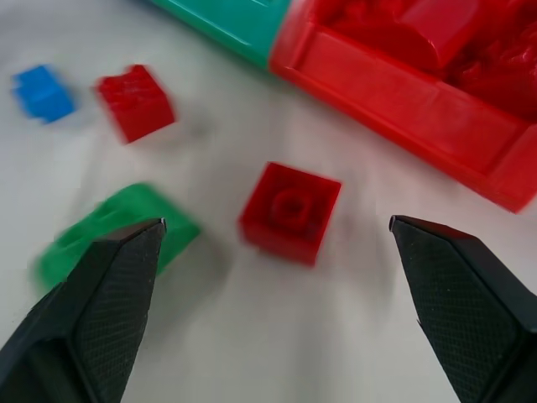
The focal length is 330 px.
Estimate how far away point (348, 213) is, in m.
0.145
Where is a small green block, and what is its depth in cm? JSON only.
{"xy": [137, 203], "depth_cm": 12.9}
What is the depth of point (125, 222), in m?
0.124
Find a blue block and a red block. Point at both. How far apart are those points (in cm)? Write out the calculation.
Blue block: at (45, 100), depth ≈ 17.7 cm
Red block: at (284, 218), depth ≈ 11.9 cm
Difference across the image ≈ 13.9 cm
Depth difference = 17.7 - 11.9 = 5.8 cm
Straight-line distance = √(difference across the image² + depth difference²) = √(13.9² + 5.8²) = 15.1 cm
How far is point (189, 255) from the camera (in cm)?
13.7
